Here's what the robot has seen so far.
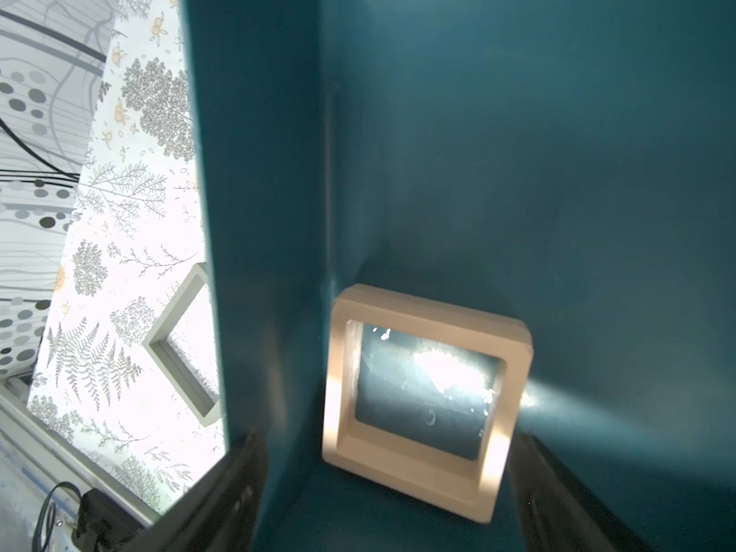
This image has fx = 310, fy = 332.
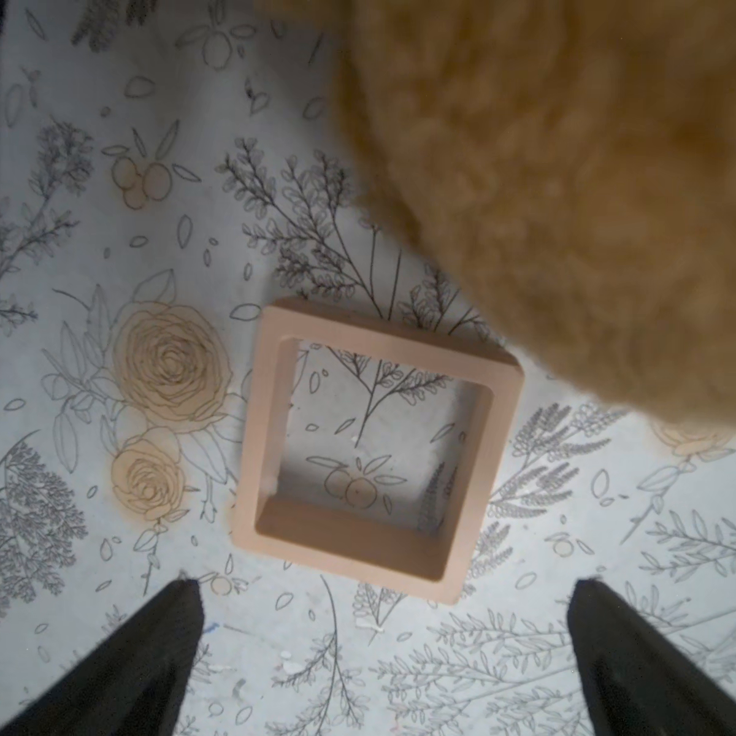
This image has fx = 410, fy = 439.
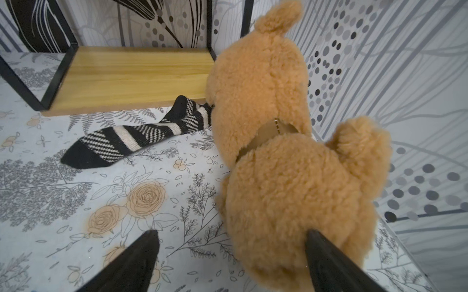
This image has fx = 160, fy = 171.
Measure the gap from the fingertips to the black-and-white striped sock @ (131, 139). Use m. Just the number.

0.172

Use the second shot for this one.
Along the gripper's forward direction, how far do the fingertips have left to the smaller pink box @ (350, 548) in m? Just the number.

0.025

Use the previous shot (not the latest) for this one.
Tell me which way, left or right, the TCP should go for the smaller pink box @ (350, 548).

left

